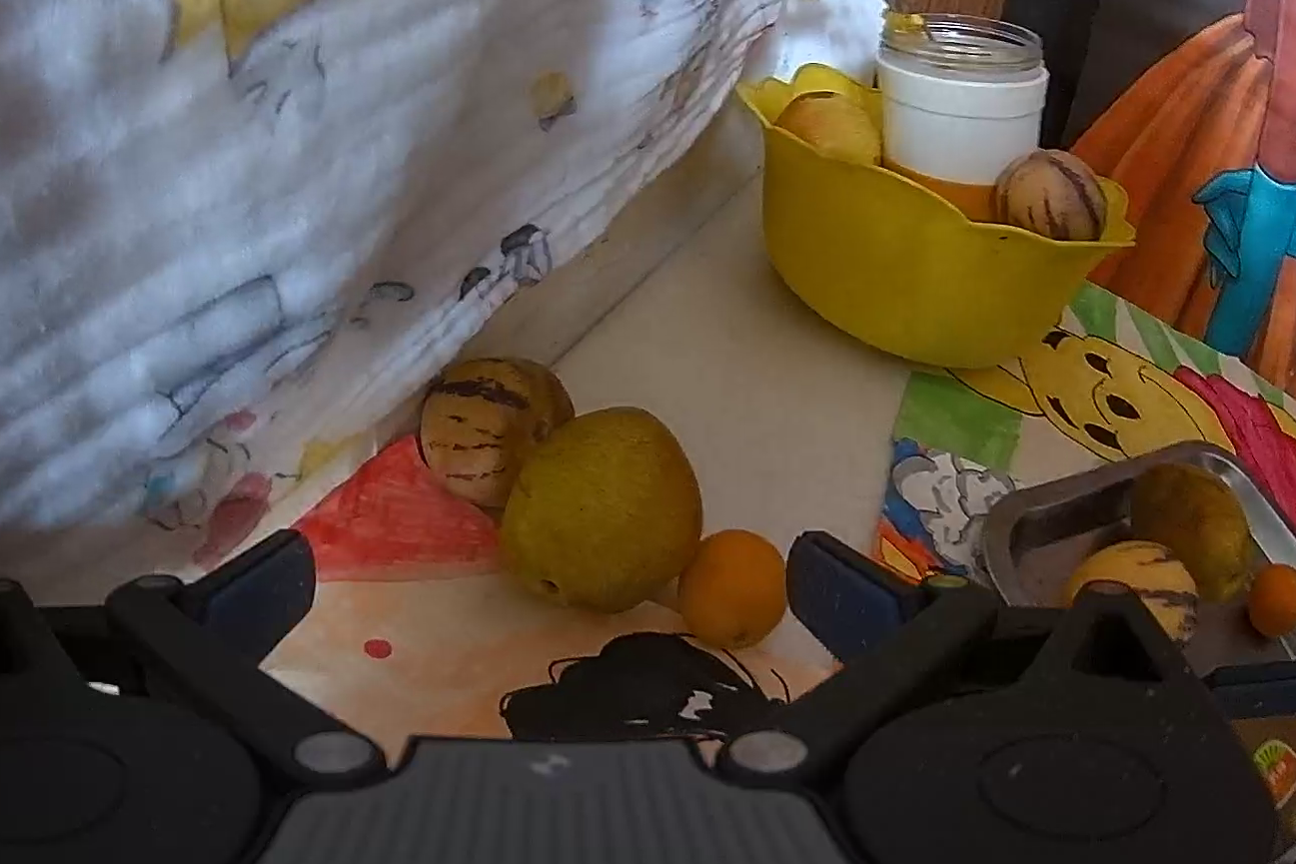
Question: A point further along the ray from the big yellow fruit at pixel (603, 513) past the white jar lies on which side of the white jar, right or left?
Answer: right

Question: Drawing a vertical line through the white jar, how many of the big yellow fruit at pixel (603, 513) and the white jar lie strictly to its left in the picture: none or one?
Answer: one

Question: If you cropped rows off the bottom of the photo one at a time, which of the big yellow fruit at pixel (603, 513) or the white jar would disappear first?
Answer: the big yellow fruit

